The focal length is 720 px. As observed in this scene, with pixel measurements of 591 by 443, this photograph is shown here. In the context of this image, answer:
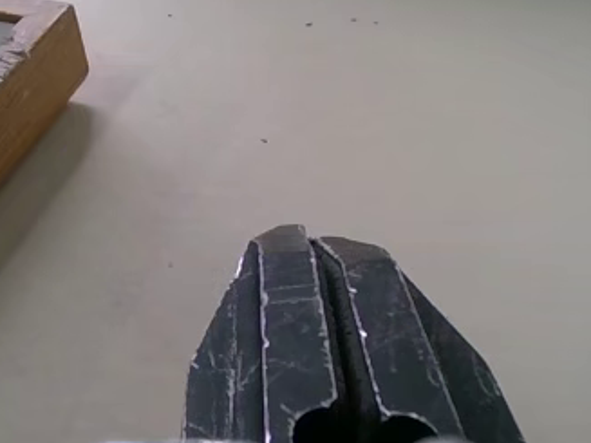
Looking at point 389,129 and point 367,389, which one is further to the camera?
point 389,129

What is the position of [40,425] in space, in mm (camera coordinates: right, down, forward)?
(-42, 34, 115)

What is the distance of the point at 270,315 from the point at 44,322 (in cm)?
7.2

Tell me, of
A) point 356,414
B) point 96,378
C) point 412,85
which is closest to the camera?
point 356,414

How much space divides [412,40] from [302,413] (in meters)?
0.144

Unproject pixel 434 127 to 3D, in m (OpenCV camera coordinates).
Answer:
(0.031, -0.021, 0.165)

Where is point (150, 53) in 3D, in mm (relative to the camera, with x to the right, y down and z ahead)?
(-38, -44, 186)

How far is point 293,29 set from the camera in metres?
0.192

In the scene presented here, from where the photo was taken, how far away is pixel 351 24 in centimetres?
19.3

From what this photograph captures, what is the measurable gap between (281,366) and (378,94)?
0.117 m

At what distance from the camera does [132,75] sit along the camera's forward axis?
0.180 metres

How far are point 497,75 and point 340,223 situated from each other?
0.064 m

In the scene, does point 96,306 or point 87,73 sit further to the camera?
point 87,73

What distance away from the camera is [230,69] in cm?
18.0

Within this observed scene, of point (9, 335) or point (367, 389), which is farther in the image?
point (9, 335)

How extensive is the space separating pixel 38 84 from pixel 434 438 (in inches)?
4.95

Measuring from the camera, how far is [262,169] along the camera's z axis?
0.156 meters

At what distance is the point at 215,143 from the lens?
0.532 ft

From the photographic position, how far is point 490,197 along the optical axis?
0.489ft

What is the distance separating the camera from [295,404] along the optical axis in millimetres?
63

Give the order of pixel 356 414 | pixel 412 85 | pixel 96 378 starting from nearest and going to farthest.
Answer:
pixel 356 414 → pixel 96 378 → pixel 412 85

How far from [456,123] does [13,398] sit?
110 mm

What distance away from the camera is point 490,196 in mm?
149
